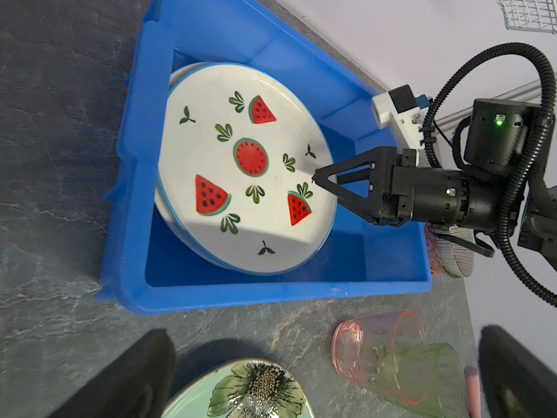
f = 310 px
Prompt: Judging by the camera view, is the blue bin located at 208,22 within 200 millimeters of the gripper's fingertips, straight-line?
Response: no

Prompt: quick one: in the image, would the blue bin located at 208,22 go down or up to get to the plate located at 244,147?
Response: down

Prompt: Would a rightward motion of the gripper carry it away from the plate located at 244,147?
Response: yes

Prompt: Can you tell me whether moving the gripper 400 millimeters forward would leave its fingertips short of the plate located at 244,147?
Response: no

